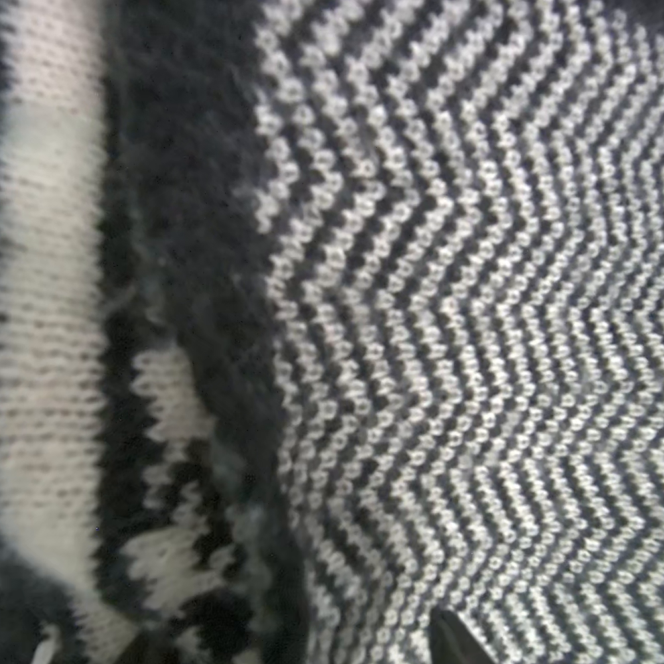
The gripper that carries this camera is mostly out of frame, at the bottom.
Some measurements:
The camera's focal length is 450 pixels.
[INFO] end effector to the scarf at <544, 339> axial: 4.3 centimetres
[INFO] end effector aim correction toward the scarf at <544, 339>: 6.0 centimetres right, 4.7 centimetres up
